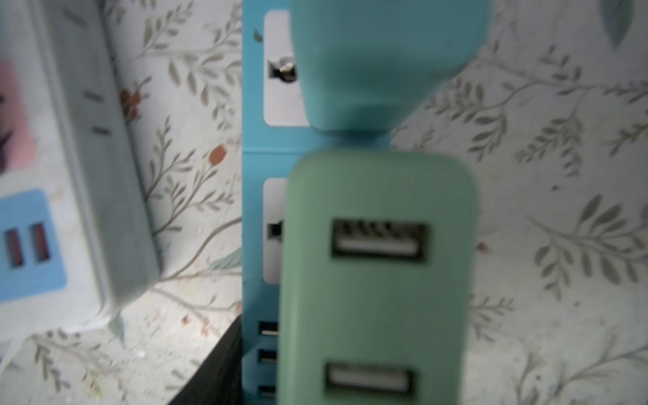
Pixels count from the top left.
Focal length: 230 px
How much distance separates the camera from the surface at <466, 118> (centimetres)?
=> 10.1 centimetres
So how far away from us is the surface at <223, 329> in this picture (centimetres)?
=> 11.1 centimetres
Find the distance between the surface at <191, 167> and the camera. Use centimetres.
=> 10.7 centimetres
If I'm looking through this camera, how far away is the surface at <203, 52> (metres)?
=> 0.104 metres
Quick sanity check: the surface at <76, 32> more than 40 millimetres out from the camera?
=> yes
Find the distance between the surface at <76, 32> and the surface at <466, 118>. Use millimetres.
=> 165 millimetres
